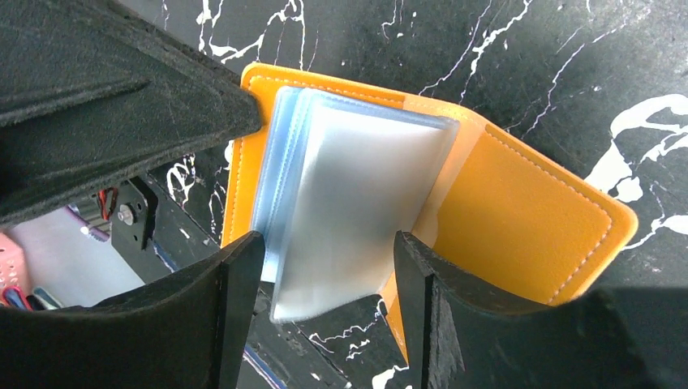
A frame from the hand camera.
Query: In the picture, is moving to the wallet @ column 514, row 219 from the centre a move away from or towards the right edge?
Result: Towards.
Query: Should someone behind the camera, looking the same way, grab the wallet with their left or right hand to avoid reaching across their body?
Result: Right.
